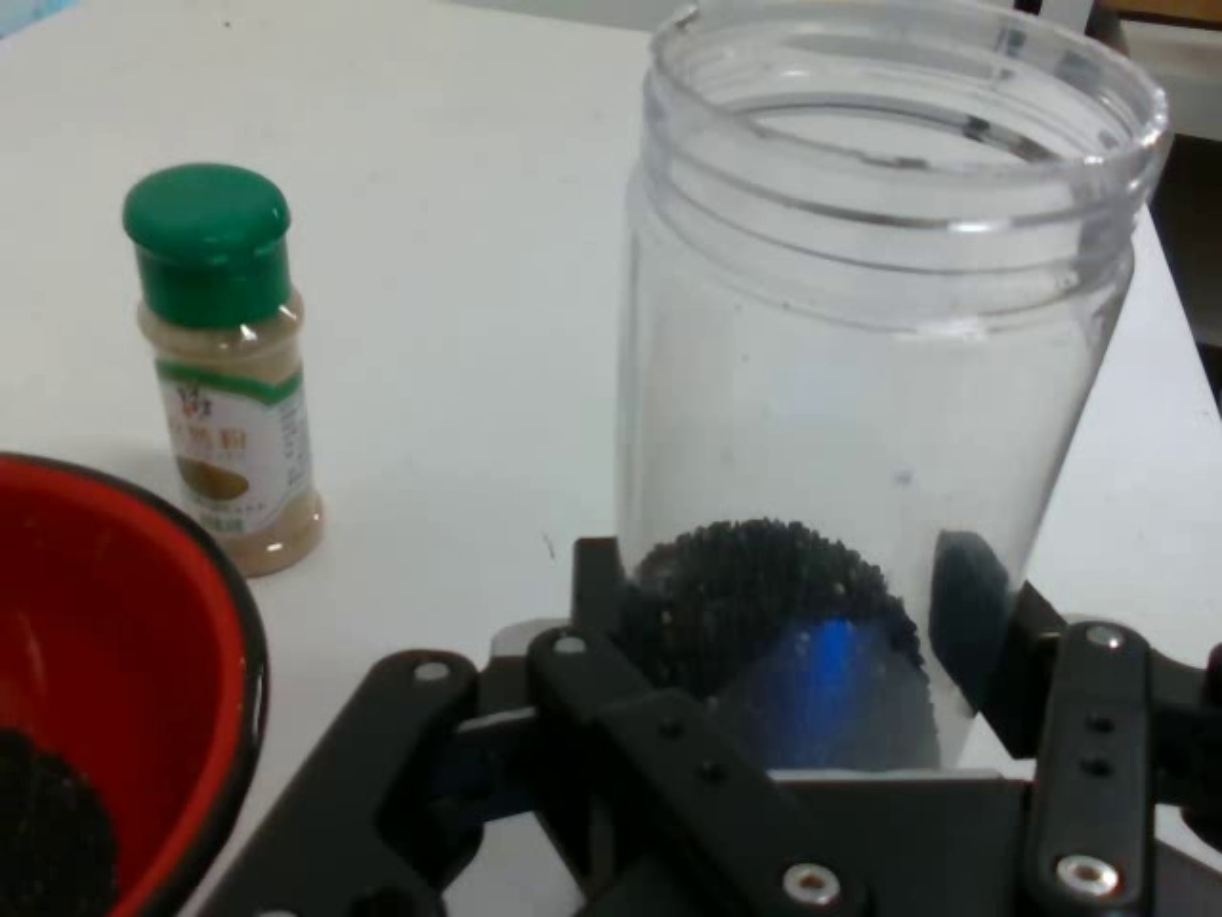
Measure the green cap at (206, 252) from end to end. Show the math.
Actual size ≈ 4.0 cm
Edges: (206, 165), (206, 327)
Apparent size = 327 − 165 = 162 px
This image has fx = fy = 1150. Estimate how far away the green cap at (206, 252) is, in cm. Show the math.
Distance = focal length × actual size / apparent size = 1150 × 4.0 / 162 = 28.4 cm
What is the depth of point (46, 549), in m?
0.26
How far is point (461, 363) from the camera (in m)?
0.41
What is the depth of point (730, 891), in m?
0.09
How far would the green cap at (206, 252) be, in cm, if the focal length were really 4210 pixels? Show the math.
Distance = focal length × actual size / apparent size = 4210 × 4.0 / 162 = 104.0 cm
